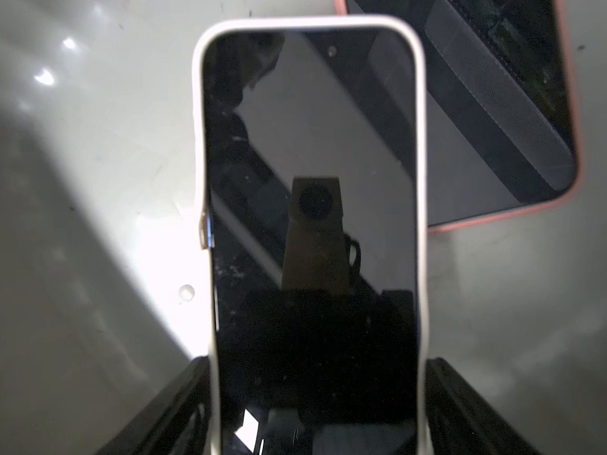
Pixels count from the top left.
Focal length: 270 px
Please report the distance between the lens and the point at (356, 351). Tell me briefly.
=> Close to 9.1 centimeters.
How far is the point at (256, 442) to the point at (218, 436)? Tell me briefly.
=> Looks like 1.3 centimeters.
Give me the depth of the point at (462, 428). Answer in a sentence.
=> That's 6.9 centimeters.
